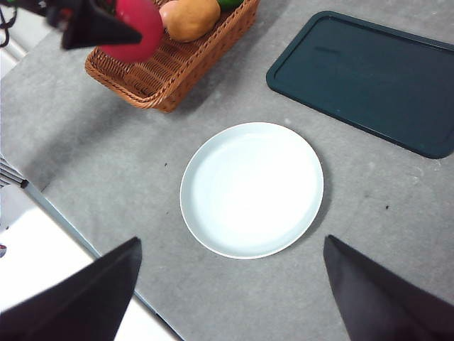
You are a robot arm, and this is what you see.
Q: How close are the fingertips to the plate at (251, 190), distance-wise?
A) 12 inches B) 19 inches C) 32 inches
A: A
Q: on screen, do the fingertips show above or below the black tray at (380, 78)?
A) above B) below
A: B
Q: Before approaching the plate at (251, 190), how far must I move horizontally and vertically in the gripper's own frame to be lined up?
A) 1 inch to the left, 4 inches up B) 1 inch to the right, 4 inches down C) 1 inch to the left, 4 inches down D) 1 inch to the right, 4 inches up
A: B
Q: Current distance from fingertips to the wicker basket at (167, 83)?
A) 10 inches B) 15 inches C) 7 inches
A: B
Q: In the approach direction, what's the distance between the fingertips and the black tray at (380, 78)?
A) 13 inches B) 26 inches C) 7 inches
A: A
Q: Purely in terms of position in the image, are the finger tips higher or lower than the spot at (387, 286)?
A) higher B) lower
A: A
